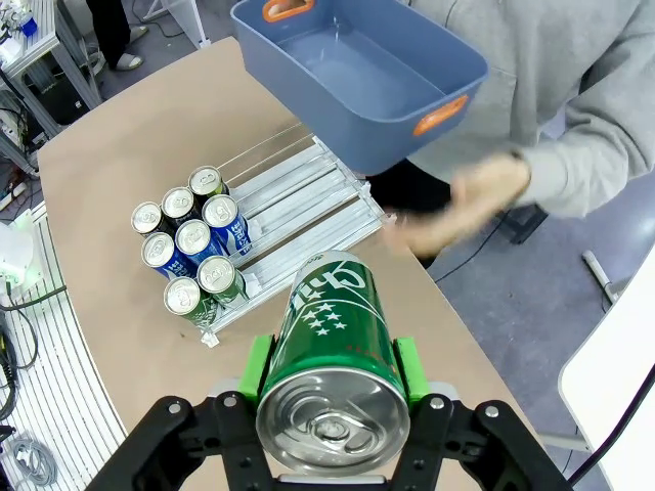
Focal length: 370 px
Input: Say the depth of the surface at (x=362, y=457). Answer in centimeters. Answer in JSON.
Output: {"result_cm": 10.5}
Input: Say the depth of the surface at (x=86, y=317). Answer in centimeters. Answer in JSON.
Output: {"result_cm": 58.5}
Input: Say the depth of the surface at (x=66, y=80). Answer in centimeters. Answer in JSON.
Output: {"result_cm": 163.1}
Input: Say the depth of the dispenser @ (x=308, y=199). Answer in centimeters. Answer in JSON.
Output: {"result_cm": 65.9}
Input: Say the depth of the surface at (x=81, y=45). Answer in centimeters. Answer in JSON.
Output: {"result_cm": 175.9}
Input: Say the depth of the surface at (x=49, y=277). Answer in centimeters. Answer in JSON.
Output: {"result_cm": 73.9}
